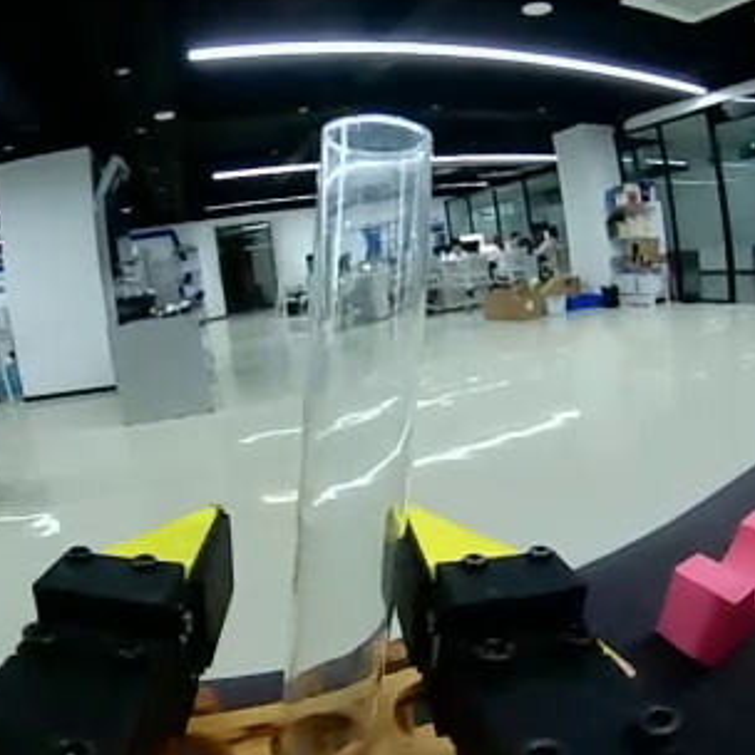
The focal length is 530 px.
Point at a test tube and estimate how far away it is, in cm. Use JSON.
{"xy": [371, 227], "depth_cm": 9.1}
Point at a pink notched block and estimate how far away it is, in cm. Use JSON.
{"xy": [718, 602], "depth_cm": 14.7}
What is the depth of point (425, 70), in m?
4.52
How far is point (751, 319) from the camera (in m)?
3.88
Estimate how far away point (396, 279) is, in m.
0.09
